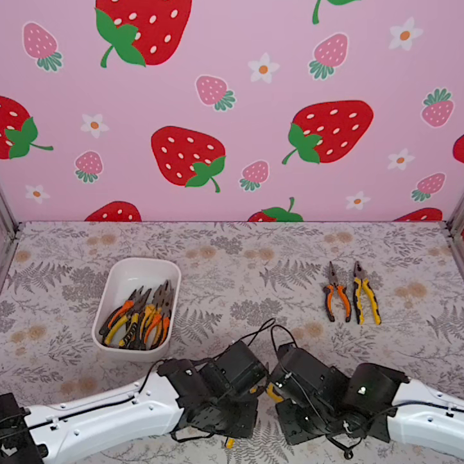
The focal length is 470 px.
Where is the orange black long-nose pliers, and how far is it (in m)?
(334, 285), 1.094 m
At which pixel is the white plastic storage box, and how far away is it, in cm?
(124, 276), 107.9 cm
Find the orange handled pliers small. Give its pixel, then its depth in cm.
(161, 314), 101.8 cm
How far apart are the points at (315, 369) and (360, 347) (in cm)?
43.4
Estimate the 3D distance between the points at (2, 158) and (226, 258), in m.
0.591
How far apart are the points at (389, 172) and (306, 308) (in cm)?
40.2
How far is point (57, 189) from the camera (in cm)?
119.2
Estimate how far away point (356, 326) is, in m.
1.037
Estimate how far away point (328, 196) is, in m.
1.212
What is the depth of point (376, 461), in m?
0.856
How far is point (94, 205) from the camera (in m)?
1.222
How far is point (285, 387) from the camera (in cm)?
62.4
